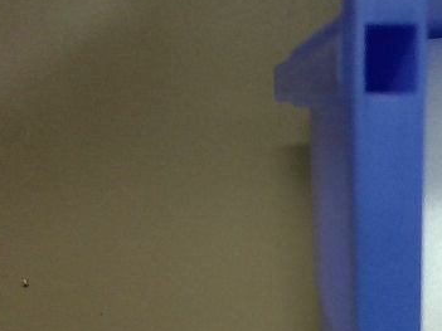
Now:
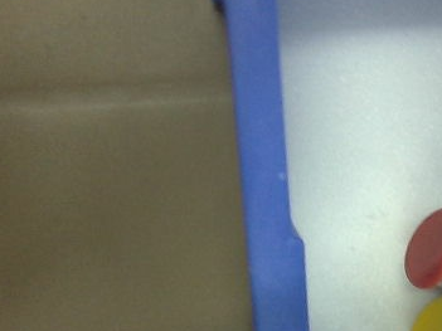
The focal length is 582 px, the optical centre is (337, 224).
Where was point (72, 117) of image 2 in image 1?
out of view
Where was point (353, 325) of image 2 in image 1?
hidden
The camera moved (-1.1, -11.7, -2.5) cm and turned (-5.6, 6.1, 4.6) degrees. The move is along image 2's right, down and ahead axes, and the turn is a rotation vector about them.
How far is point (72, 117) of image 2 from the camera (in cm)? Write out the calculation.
Match in image 1: out of view, so can't triangulate
Depth ≈ 25.4 cm
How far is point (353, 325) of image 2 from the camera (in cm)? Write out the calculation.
Match in image 1: hidden, so can't triangulate
Depth ≈ 27.7 cm
